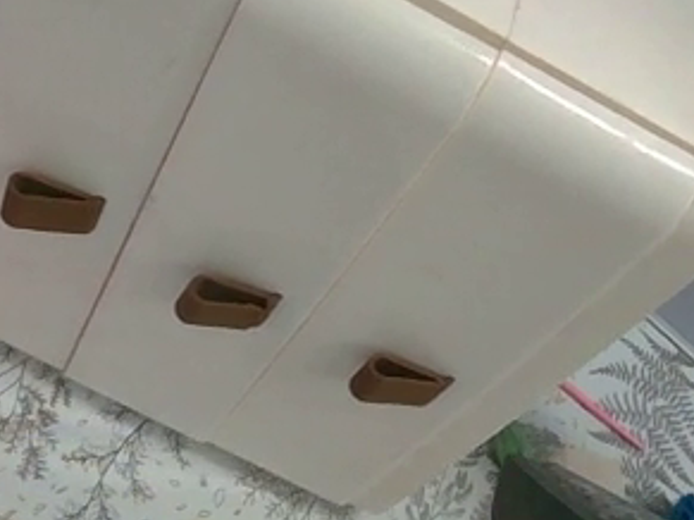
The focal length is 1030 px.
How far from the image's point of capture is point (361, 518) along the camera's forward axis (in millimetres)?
538

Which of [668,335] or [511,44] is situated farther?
[668,335]

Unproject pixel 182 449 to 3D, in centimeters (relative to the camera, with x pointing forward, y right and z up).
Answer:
(50.9, -8.4, -9.6)

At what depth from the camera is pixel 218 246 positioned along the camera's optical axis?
1.251 feet

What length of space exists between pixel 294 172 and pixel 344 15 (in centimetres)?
5.9

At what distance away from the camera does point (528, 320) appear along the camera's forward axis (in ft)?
1.221

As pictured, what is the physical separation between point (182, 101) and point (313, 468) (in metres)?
0.210

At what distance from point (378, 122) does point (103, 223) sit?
0.122 metres

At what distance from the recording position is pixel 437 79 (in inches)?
12.46

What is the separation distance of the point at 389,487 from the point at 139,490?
12.1 centimetres

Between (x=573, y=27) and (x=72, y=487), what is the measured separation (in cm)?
29.7

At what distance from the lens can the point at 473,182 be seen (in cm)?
33.5

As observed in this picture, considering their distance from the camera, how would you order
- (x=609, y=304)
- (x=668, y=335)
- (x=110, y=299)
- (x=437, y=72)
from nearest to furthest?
(x=437, y=72), (x=609, y=304), (x=110, y=299), (x=668, y=335)

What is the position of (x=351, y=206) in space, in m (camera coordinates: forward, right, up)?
(0.353, 0.001, 0.018)

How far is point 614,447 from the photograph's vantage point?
65.7 centimetres

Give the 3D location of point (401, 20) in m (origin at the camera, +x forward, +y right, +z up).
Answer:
(0.314, 0.015, 0.070)

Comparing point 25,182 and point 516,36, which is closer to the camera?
point 516,36

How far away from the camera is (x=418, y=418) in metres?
0.429

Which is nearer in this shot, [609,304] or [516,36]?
[516,36]

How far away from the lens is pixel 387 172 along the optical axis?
0.340 metres

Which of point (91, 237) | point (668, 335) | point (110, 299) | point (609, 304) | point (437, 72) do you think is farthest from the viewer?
point (668, 335)

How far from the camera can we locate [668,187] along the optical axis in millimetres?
328

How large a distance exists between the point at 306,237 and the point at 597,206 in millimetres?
99
